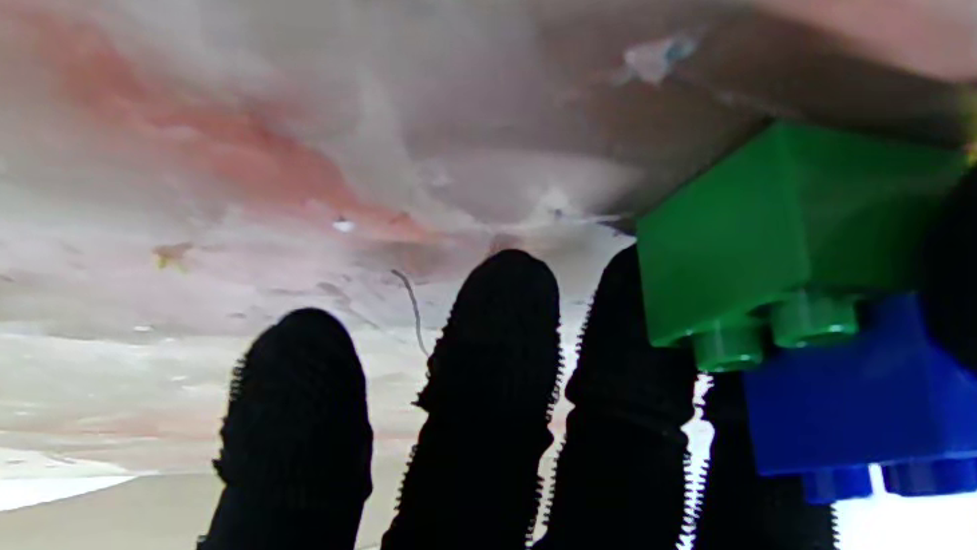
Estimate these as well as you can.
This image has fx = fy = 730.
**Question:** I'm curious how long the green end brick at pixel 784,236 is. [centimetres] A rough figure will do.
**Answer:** 4

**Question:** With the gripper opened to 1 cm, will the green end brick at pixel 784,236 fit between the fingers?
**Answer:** no

